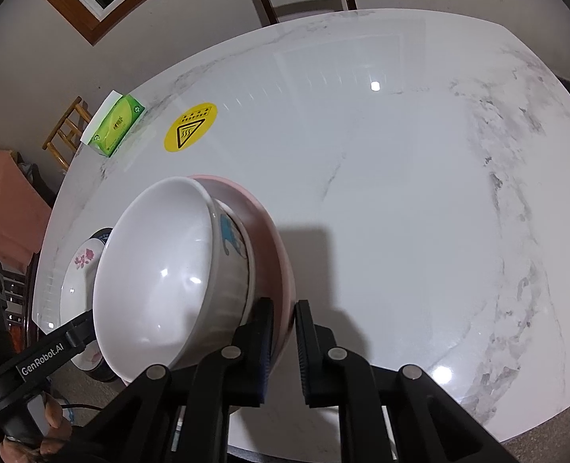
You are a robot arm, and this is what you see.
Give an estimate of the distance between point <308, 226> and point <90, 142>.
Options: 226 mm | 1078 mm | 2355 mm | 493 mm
493 mm
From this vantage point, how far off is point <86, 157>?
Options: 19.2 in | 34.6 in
19.2 in
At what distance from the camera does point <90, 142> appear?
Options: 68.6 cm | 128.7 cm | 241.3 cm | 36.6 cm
36.6 cm
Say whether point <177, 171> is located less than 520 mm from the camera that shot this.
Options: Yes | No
Yes
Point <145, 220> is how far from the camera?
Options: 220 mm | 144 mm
144 mm
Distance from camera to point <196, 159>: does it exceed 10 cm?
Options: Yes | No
Yes
